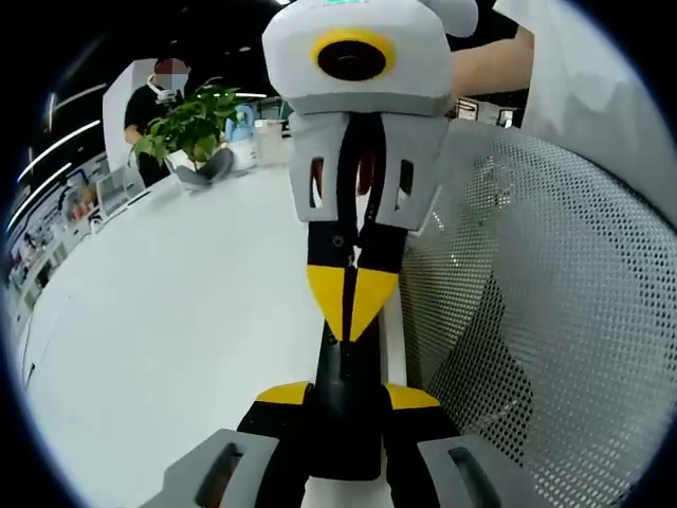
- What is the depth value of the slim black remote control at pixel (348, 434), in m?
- The slim black remote control at pixel (348, 434) sits about 0.083 meters away.
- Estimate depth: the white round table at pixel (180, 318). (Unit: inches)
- Depth: 6.4 inches.
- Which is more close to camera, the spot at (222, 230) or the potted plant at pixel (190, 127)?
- It's the spot at (222, 230).
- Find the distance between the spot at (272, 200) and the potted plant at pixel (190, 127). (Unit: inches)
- approx 15.5 inches
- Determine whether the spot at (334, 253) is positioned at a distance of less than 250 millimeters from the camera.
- yes
